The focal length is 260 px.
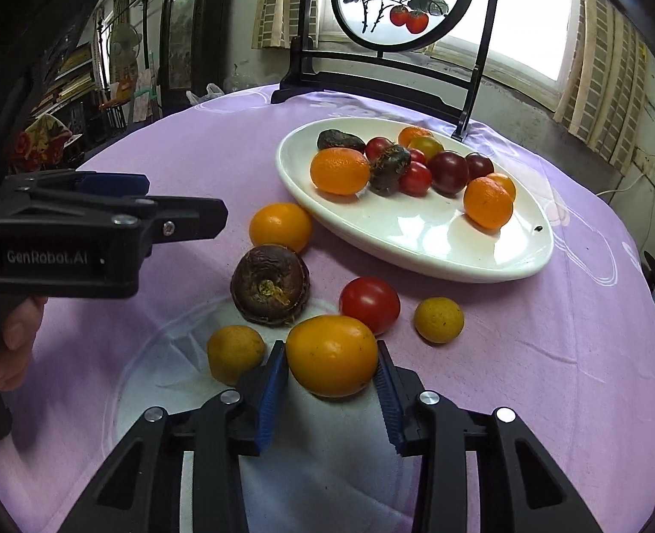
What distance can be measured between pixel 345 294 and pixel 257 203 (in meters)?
0.118

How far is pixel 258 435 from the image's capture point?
0.062 meters

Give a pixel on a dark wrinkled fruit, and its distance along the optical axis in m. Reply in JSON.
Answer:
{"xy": [269, 284], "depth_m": 0.129}

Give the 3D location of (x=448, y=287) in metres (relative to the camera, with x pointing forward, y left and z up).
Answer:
(0.160, -0.079, -0.013)

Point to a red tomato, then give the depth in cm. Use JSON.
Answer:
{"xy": [369, 303], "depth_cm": 12.2}

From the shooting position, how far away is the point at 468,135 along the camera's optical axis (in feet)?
1.280

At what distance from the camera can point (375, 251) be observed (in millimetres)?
138

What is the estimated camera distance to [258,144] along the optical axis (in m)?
0.280

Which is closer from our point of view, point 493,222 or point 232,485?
point 232,485

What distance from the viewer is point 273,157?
25.9cm

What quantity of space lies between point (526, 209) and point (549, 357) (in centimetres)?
15.3

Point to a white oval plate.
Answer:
[419, 250]

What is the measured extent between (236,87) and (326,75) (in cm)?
117.3

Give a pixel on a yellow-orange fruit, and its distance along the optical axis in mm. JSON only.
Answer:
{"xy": [331, 354], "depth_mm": 95}

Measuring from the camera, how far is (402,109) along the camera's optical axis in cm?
42.6

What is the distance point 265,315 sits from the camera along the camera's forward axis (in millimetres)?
127

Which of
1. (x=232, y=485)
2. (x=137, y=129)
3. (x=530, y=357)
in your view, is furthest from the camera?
(x=137, y=129)

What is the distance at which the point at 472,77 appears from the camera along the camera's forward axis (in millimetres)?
279

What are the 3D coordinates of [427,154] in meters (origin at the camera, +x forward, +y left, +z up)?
(0.230, -0.097, 0.111)

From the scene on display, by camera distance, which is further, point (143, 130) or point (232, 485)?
point (143, 130)

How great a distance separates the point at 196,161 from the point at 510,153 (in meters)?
0.492
